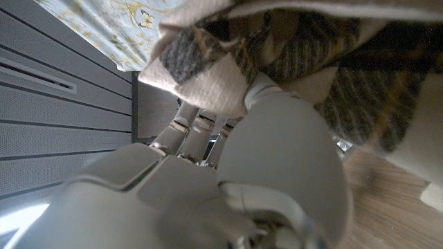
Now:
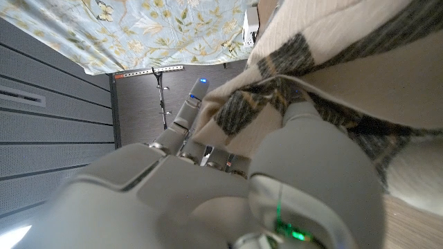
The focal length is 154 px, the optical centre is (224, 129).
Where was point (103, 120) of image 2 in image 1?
[124, 110]
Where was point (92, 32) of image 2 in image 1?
[131, 36]
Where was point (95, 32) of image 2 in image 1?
[134, 36]
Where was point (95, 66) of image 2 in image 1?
[128, 64]
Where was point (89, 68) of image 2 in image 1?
[122, 65]
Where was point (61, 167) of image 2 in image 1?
[84, 151]
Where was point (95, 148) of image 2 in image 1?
[114, 136]
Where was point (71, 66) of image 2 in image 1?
[100, 57]
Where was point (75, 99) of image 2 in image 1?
[101, 88]
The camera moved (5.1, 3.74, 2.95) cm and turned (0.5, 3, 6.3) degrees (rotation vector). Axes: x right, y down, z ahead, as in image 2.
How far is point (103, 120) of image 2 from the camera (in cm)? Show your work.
Same point in image 1: (124, 110)
Lens distortion: small
Corrected for the turn = (124, 110) rotated by (-0.5, -3, -6.3) degrees = (111, 123)
Parallax in x = 111 - 103 = 8 px, too small to triangulate
Estimated depth ~ 161.8 cm
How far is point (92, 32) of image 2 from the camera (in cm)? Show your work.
Same point in image 1: (131, 36)
Lens distortion: small, but non-square pixels can throw off triangulation
Estimated depth ~ 58.0 cm
